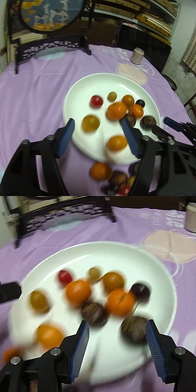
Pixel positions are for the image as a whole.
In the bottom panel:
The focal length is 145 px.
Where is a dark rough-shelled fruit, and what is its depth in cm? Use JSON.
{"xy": [134, 328], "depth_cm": 15.5}
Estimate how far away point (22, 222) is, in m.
0.43
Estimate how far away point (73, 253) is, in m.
0.28
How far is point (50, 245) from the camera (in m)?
0.39
